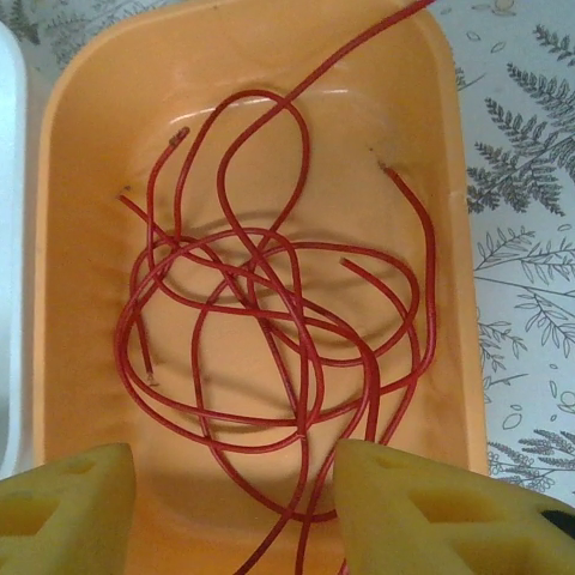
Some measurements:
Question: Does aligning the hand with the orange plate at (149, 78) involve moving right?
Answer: no

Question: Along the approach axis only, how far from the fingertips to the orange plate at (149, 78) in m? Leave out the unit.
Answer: 0.167

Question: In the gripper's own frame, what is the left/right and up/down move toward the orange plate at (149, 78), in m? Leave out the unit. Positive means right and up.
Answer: -0.037, 0.068

